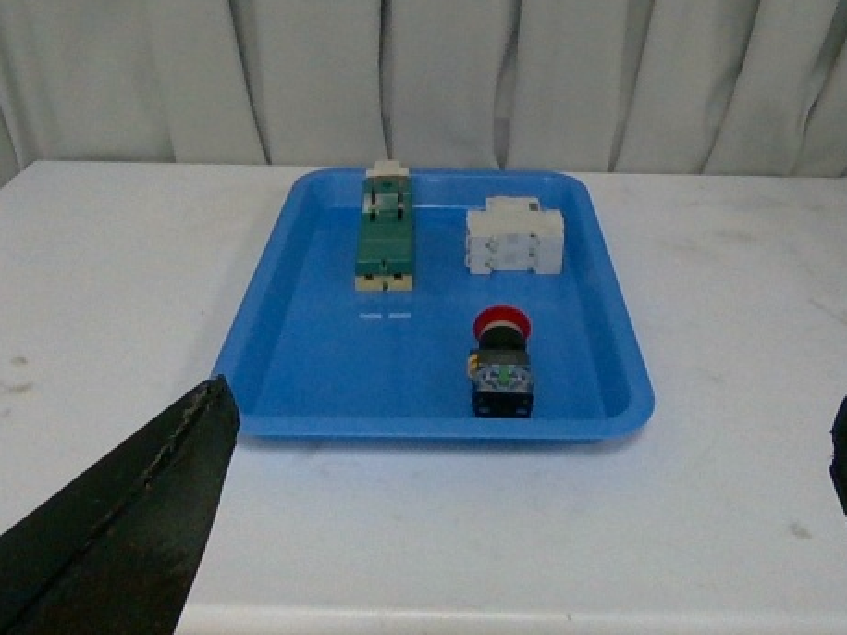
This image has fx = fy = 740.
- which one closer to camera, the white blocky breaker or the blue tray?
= blue tray
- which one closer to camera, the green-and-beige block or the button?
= button
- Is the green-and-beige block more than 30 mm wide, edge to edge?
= Yes.
